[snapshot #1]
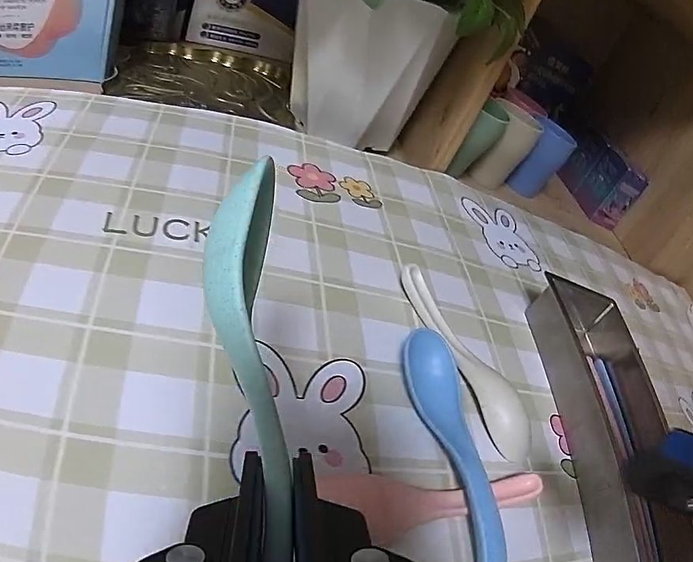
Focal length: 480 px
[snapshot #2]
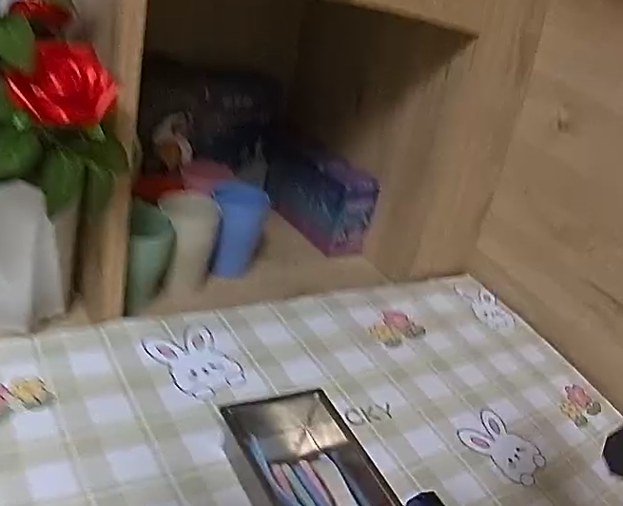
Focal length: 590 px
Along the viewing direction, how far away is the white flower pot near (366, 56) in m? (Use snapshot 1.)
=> 0.409
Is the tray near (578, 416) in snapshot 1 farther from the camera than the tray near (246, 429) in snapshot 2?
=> no
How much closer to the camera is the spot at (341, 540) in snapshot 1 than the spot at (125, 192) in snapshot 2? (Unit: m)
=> 0.409
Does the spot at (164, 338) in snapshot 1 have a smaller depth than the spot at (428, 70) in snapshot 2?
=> yes
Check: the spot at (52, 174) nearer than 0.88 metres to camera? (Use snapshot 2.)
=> yes
